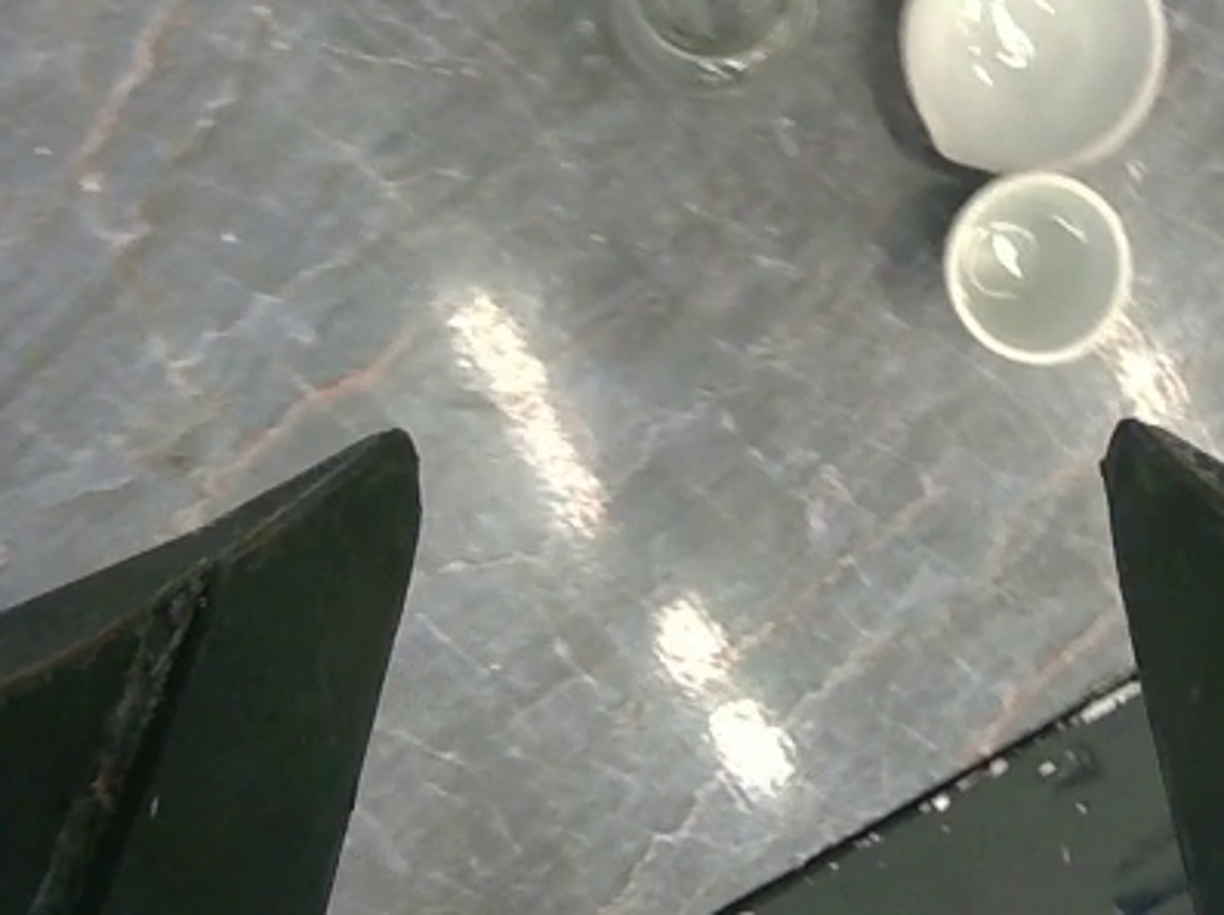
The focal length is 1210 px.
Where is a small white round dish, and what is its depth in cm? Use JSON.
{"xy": [1037, 29], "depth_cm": 30.4}
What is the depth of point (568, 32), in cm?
31.2
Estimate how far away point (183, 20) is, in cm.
30.6
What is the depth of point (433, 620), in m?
0.325
